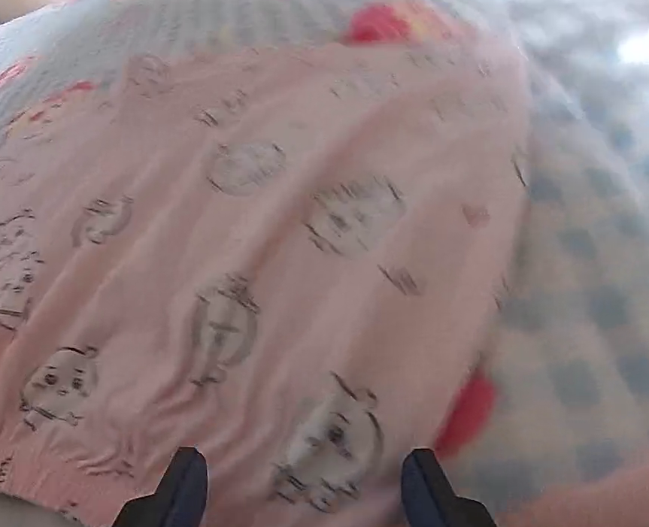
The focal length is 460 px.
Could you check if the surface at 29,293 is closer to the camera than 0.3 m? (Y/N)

Y.

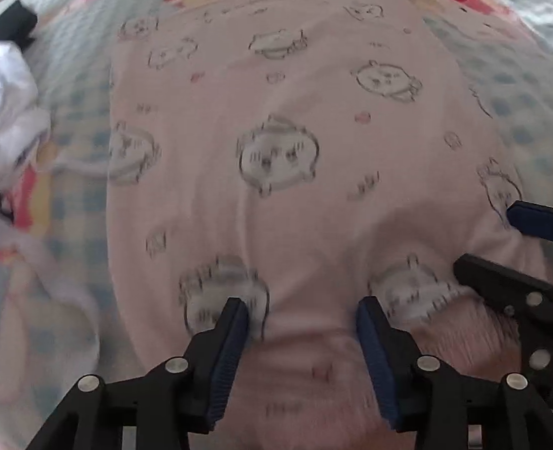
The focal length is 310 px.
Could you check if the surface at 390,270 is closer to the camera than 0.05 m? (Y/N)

N.

